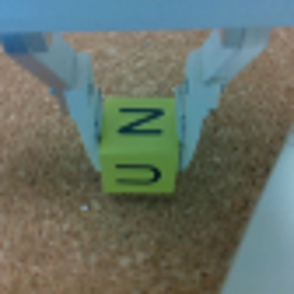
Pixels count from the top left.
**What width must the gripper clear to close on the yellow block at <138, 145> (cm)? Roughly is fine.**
Approximately 3 centimeters.

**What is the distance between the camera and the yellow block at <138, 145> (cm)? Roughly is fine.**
Somewhere near 17 centimeters.

